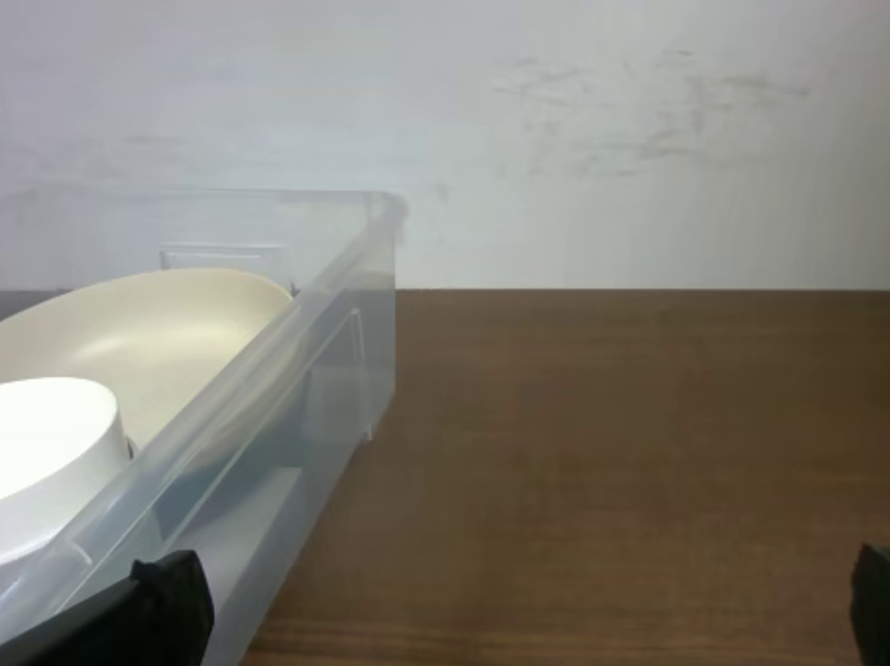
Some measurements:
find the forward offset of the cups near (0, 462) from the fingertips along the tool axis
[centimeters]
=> ~12.7 centimeters
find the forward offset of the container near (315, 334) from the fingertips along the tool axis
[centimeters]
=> ~18.9 centimeters
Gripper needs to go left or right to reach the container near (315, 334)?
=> Left
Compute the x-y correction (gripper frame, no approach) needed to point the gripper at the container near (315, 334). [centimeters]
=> Left: 9.0 centimeters, down: 4.0 centimeters
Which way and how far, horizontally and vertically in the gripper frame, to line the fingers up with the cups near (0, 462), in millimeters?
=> Left: 196 millimeters, down: 67 millimeters
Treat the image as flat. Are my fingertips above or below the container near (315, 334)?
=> Below
